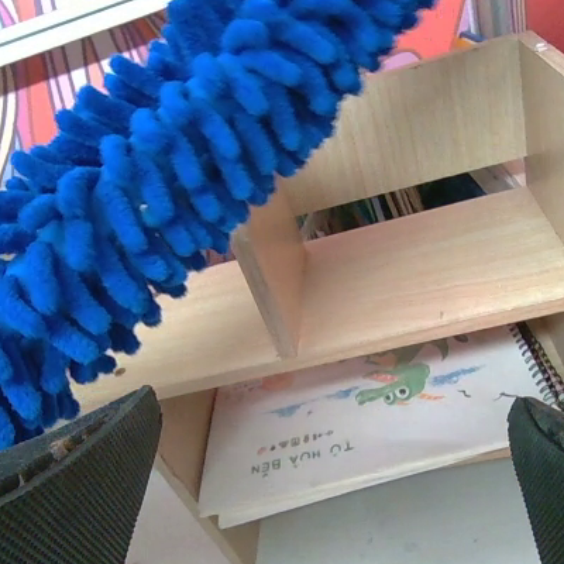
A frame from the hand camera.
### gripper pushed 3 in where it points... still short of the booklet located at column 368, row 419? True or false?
true

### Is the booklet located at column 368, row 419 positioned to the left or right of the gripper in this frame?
Right for the booklet located at column 368, row 419.

